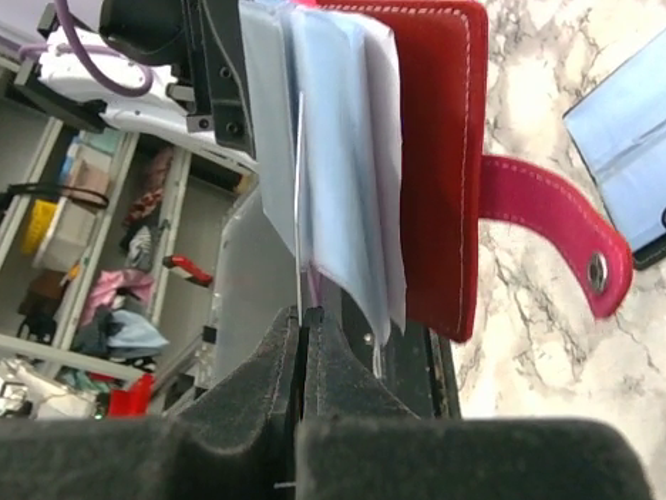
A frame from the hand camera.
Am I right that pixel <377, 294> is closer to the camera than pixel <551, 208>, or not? no
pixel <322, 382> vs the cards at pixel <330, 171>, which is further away the cards at pixel <330, 171>
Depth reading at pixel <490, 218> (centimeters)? 15.4 centimeters
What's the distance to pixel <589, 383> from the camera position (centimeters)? 36.0 centimeters
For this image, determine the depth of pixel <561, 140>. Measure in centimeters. 45.5 centimeters
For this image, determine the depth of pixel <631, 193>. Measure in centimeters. 37.3 centimeters
